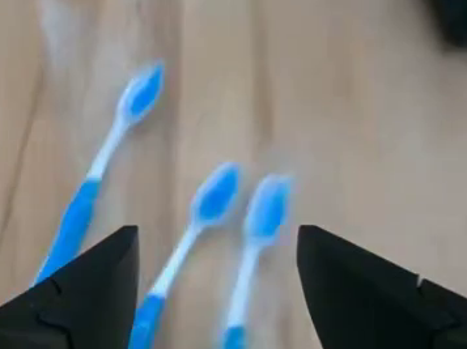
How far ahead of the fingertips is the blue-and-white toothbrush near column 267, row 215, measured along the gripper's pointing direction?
6.9 centimetres.

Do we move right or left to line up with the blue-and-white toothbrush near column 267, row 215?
Right.

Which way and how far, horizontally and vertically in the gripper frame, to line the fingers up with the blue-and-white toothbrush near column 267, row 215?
Right: 2.8 centimetres; down: 2.8 centimetres.

